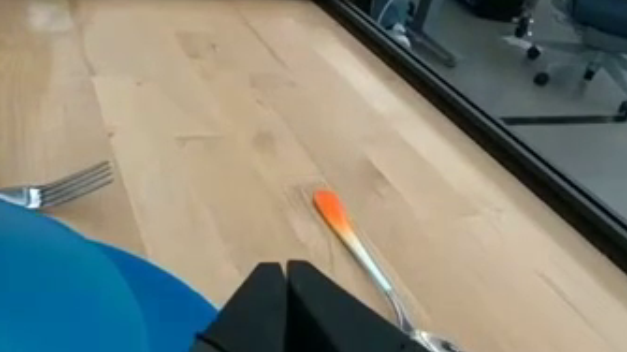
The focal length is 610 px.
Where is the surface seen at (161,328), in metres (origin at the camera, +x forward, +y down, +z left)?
(0.269, 0.070, 0.070)

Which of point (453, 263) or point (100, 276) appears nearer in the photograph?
point (100, 276)

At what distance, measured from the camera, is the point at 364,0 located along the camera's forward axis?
809 millimetres

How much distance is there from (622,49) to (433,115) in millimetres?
2772

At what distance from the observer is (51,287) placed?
21.9 cm

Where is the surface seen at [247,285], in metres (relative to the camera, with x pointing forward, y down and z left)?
(0.093, 0.017, 0.010)

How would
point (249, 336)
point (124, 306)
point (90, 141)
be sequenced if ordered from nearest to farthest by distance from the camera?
point (249, 336) → point (124, 306) → point (90, 141)

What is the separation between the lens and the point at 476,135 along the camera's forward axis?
1.765 feet

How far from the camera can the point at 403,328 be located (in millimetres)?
331

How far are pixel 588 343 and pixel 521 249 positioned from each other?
7.6 centimetres

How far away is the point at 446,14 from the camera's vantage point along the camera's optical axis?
3.778m

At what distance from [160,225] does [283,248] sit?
7.5 cm

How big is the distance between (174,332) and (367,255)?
0.144 m

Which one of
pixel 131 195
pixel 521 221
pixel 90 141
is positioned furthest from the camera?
pixel 521 221

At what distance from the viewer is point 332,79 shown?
0.576m

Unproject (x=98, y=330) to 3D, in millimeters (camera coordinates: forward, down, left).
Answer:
(208, 56, 77)

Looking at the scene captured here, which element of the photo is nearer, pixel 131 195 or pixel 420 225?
pixel 131 195

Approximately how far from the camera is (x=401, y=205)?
1.406 feet

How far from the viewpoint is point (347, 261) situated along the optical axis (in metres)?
0.366

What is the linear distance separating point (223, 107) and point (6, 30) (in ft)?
0.710

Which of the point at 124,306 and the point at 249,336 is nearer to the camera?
the point at 249,336

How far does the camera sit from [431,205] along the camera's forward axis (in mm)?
437

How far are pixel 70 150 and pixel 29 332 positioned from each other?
0.188 meters
